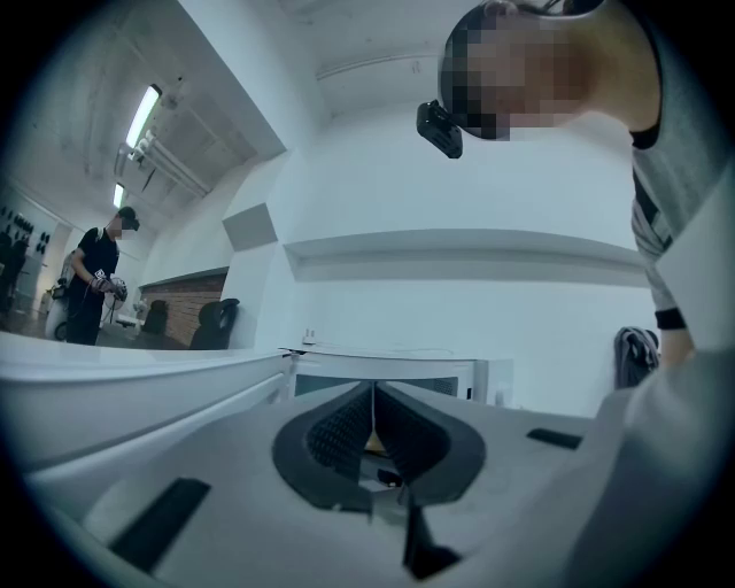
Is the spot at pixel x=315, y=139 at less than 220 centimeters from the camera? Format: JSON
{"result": true}
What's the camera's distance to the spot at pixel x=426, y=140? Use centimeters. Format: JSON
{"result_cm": 82}
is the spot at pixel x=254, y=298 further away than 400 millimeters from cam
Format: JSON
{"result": true}
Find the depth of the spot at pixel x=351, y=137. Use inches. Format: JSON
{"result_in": 40}
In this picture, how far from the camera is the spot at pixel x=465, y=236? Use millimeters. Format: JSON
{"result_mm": 636}
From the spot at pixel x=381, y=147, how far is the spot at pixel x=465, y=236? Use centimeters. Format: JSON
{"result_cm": 78}
